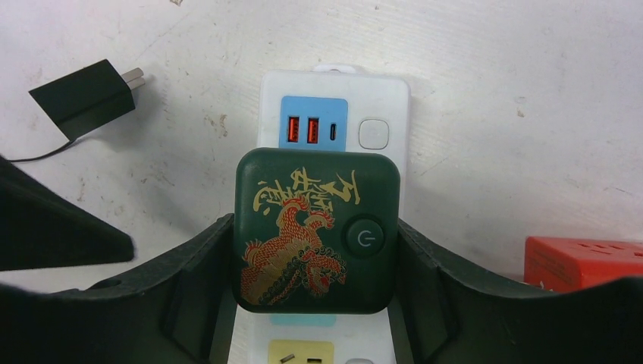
**Question:** Please estimate the real-world length of the black adapter at (80, 96), taking its longest visible dimension. (Unit: centimetres) Leave out the unit.
**Answer:** 6.6

**Question:** i wonder if the black adapter at (80, 96) is wider than 6 centimeters
**Answer:** No

**Question:** Compare the depth of the black adapter at (80, 96) and the red block at (583, 262). Which is farther?
**Answer:** black adapter

